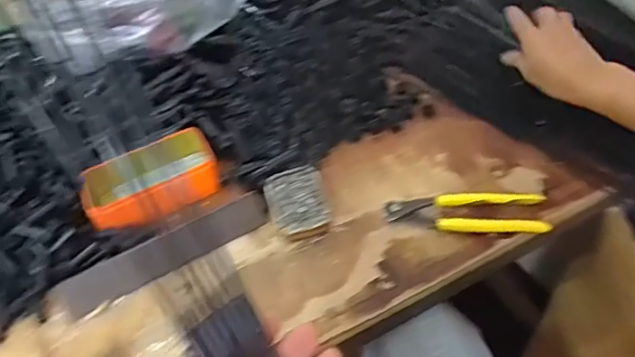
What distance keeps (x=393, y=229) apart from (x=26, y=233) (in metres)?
0.40

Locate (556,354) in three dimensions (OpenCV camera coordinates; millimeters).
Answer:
(323, 238, 681)

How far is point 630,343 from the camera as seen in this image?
1.841 ft

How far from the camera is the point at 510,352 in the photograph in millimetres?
1110

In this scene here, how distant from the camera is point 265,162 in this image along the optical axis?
0.60 m

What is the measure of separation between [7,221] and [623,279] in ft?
2.24

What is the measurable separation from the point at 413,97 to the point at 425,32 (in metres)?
0.11

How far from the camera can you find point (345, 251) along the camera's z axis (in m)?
0.53

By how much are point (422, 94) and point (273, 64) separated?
200 millimetres

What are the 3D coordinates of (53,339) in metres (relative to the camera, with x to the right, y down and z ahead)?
(-0.258, 0.158, 0.495)

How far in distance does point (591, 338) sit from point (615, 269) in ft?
0.32

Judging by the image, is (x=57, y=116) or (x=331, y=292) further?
(x=57, y=116)

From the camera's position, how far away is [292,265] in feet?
1.71

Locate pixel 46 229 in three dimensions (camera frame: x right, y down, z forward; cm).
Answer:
(-29.7, 5.6, 55.5)

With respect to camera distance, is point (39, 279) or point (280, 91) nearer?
point (39, 279)

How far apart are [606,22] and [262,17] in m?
0.45

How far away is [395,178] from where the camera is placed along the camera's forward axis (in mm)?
582

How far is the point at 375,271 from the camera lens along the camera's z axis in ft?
1.66

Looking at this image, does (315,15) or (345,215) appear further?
(315,15)

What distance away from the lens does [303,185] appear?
57.7cm

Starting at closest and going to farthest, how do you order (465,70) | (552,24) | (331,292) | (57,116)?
(331,292)
(552,24)
(57,116)
(465,70)

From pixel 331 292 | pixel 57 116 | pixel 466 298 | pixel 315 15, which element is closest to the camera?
pixel 331 292

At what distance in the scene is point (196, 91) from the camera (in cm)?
65.4
